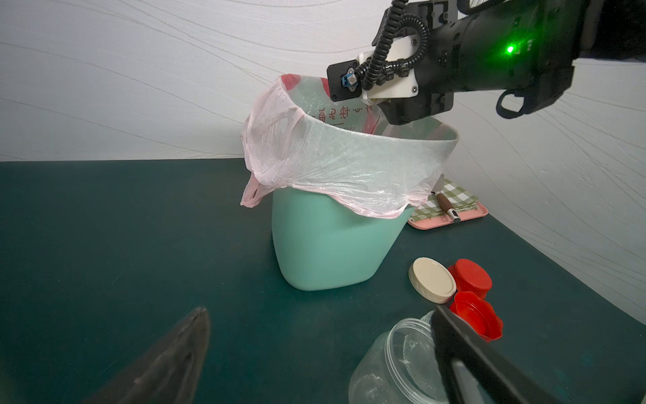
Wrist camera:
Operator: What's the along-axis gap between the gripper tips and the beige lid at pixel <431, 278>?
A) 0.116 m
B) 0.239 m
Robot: B
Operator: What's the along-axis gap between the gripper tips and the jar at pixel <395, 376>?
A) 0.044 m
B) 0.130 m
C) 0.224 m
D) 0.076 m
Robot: A
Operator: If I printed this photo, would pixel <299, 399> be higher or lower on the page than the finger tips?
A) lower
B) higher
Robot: A
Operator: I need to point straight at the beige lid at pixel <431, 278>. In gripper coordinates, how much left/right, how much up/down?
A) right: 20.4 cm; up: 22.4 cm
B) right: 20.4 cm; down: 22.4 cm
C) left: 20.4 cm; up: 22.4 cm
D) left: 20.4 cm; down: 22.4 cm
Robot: B
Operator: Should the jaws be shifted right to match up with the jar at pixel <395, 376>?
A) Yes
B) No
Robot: A
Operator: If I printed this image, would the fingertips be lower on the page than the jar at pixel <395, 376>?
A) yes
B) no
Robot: B
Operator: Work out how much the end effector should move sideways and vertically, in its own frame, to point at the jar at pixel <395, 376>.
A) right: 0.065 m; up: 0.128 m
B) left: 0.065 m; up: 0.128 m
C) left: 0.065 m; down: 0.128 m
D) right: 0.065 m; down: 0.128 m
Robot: D
